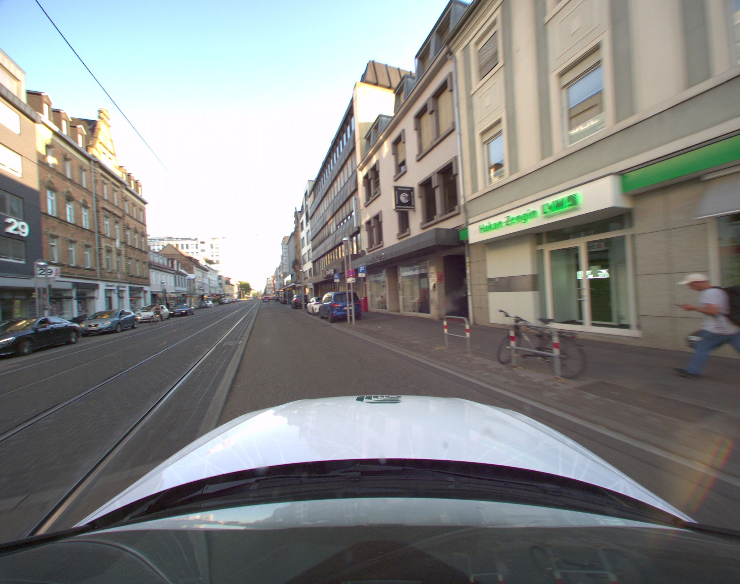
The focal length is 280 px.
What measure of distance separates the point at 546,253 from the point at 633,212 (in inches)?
94.0

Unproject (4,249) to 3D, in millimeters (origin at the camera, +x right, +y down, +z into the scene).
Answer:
(-24243, -2656, 18127)

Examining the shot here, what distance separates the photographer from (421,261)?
14611 mm

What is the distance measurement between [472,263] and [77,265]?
3419cm

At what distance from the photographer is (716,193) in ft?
15.4

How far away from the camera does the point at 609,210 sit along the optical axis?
21.0 ft

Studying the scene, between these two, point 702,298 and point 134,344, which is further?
point 134,344

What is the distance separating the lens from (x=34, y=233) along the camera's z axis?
20.5 m

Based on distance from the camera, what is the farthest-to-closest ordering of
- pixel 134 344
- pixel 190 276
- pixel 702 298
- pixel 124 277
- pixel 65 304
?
pixel 190 276 → pixel 124 277 → pixel 65 304 → pixel 134 344 → pixel 702 298

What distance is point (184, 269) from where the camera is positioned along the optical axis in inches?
2680

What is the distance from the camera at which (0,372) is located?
6867 millimetres

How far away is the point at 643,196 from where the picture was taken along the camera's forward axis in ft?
19.3

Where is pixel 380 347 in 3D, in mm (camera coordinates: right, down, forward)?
(148, 1602, 7840)

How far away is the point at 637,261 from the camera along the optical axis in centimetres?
605

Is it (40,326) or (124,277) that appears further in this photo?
(124,277)

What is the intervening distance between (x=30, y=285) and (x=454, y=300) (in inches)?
1044

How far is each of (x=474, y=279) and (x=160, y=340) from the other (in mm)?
12465

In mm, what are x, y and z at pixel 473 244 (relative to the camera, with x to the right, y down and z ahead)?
(3797, -1749, 10671)

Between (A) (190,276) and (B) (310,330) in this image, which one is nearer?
(B) (310,330)

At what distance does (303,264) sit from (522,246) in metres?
49.4

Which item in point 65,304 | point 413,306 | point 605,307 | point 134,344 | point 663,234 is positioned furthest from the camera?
point 65,304

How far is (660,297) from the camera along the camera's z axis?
5730 millimetres

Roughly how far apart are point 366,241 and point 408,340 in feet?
46.1
